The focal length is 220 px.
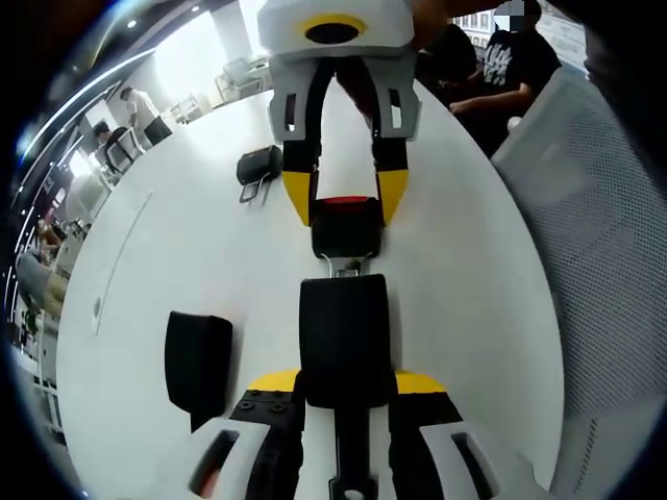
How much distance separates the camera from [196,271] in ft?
0.563

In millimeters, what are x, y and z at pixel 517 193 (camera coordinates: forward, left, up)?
(184, -199, 83)

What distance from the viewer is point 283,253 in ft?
0.551

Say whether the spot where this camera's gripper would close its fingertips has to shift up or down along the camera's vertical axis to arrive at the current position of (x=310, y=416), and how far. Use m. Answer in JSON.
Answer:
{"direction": "down", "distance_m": 0.033}

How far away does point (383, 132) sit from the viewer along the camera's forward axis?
12.4 centimetres

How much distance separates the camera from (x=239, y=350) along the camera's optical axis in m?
0.134

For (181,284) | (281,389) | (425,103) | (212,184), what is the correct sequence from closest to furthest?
(281,389) → (181,284) → (212,184) → (425,103)

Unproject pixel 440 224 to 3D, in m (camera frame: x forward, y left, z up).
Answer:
(0.165, -0.079, 0.034)

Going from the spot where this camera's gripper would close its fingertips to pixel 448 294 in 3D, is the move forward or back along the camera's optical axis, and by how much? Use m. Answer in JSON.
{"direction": "forward", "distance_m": 0.022}

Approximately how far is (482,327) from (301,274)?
0.435 ft

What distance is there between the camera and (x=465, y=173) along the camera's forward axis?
193 mm

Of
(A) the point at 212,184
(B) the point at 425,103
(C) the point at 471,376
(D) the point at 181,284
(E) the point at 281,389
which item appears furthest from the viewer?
(B) the point at 425,103

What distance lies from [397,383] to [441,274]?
88 mm

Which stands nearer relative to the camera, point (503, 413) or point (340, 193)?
point (503, 413)

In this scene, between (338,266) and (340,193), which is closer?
(338,266)

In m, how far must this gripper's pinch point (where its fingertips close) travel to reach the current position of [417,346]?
0.044

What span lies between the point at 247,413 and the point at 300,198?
0.448 ft

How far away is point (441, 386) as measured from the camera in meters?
0.080

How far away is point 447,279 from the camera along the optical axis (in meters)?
0.143

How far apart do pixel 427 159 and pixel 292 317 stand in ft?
0.674

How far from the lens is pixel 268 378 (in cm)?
8.9

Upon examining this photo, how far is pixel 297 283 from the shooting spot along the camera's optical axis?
154 millimetres

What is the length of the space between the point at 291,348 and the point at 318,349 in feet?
0.139

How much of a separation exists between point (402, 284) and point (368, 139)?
7.52 inches

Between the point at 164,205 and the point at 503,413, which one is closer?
the point at 503,413

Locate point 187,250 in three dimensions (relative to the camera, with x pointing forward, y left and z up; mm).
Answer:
(186, 162, 16)

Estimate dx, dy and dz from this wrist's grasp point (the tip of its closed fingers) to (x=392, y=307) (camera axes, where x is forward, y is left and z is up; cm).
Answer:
(2.3, -2.8, 3.1)
